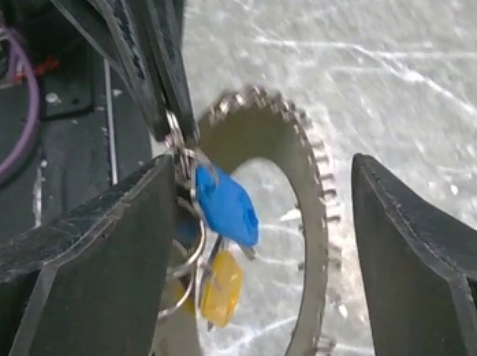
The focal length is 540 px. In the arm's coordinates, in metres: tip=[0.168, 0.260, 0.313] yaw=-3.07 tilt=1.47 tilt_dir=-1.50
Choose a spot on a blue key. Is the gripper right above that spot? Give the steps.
Blue key: pixel (227, 205)
Spot straight below the gripper: (291, 351)
Error right in the picture ~ -0.012 m
Error up in the picture ~ -0.003 m
Picture right, in the arm's axes = (cos(yaw), sin(yaw)) = (cos(-3.07), sin(-3.07)) = (-0.997, -0.072)
Picture up, in the arm's axes = (-sin(yaw), cos(yaw)) = (0.072, -0.997)
Move = error right * picture right + error up * picture up = -0.012 * (-0.997, -0.072) + (-0.003) * (0.072, -0.997) = (0.012, 0.004) m
New position = tip + move = (0.168, 0.260) + (0.012, 0.004) = (0.180, 0.264) m
Distance to move = sqrt(0.012**2 + 0.004**2) = 0.013 m
Lined up (within 0.02 m)? 0.013 < 0.02, so yes
